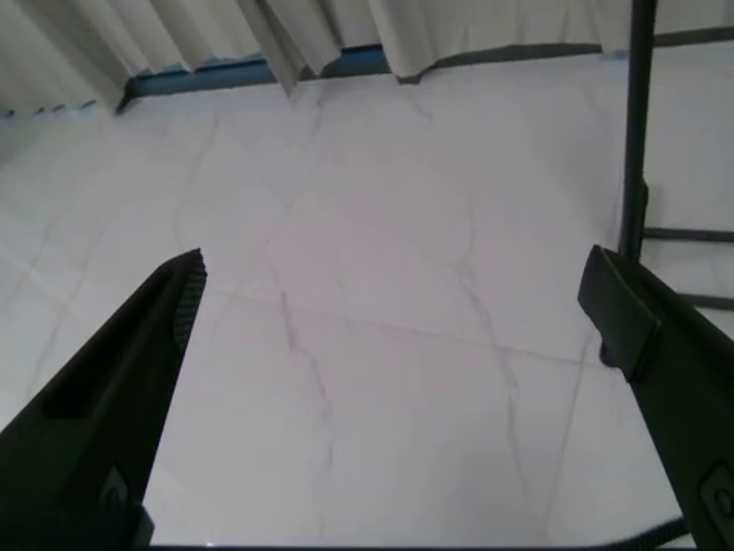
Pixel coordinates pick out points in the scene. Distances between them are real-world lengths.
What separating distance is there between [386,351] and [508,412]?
10.58 inches

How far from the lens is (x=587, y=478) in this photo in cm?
75.9

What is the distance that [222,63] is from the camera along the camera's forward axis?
200.4 cm

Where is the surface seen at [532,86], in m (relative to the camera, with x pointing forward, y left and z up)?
(1.365, -0.452, 0.515)

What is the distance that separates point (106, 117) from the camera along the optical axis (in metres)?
2.269

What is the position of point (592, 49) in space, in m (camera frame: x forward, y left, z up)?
(1.357, -0.610, 0.611)

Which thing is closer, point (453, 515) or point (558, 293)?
point (453, 515)

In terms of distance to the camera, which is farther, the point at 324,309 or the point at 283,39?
the point at 283,39

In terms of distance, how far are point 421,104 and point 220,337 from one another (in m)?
0.883

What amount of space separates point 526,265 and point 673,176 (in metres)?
0.360

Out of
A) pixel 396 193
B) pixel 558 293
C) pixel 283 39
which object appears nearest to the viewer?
pixel 558 293

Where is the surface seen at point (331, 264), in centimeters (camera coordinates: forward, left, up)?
(121.6, 8.8, 2.8)

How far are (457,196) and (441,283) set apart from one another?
10.21 inches

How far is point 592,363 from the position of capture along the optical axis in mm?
863

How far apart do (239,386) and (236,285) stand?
12.03 inches

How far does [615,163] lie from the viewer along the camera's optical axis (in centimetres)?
109.4

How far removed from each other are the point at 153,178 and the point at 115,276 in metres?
0.460

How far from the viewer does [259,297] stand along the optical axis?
1228mm

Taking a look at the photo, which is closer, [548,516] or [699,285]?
[548,516]

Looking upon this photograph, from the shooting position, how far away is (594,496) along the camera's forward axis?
0.742 m

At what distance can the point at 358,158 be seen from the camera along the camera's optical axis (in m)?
1.432

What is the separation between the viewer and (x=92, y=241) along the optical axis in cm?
165.4

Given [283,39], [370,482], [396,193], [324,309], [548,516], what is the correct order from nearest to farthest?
[548,516], [370,482], [324,309], [396,193], [283,39]
